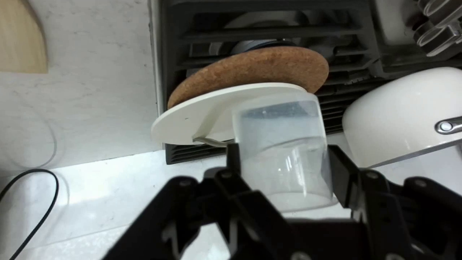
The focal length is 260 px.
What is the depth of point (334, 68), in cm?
30.0
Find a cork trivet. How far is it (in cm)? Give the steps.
Pixel: (294, 65)
Endpoints: (182, 82), (328, 66)
Span in pixels = √((328 − 182)² + (82 − 66)²) = 147 px
Physical span ≈ 14.5 cm
Distance from the camera = focal length × physical span / span in pixels = 260 × 14.5 / 147 = 25.6 cm
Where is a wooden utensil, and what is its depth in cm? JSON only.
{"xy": [23, 49], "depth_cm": 21.9}
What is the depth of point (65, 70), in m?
0.272
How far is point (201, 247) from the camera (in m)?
0.604
